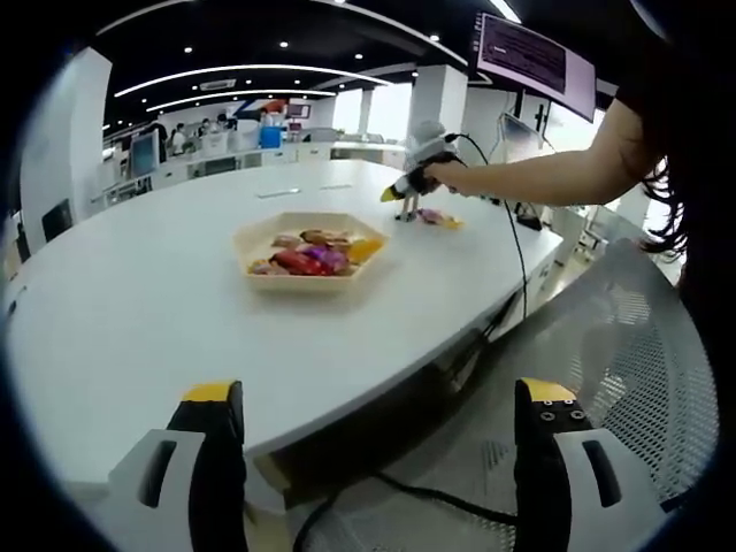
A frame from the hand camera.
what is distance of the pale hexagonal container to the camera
29.8 cm
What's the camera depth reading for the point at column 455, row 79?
322.4 cm
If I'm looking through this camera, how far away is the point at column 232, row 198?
55.5 cm
